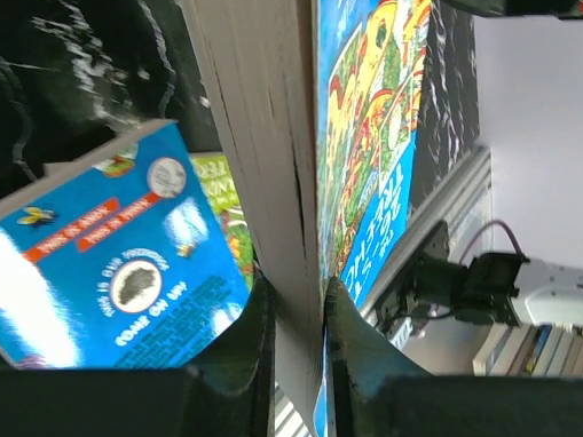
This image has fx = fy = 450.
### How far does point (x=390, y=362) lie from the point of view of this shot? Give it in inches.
3.0

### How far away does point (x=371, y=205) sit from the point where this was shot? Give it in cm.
16.9

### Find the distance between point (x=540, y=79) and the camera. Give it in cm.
65.2

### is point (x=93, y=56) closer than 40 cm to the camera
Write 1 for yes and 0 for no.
1

